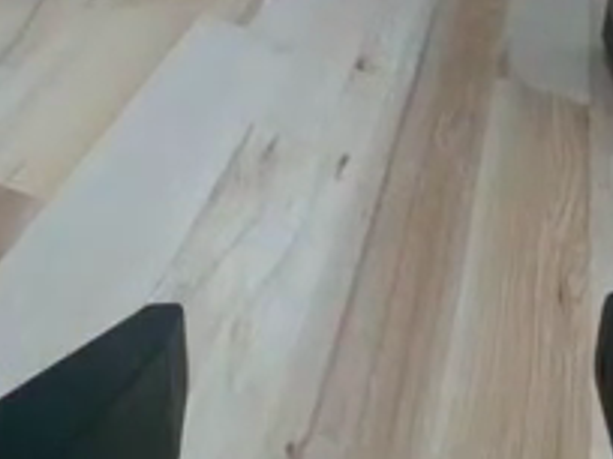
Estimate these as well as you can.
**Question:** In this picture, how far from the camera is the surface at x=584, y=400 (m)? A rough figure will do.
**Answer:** 0.30

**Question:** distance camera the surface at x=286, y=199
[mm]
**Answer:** 342

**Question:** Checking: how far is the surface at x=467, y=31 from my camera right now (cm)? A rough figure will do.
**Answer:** 48

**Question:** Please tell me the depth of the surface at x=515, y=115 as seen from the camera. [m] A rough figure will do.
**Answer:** 0.42

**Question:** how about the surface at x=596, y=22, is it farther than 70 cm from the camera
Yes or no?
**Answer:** no

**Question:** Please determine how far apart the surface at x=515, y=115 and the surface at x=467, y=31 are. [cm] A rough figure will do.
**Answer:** 7

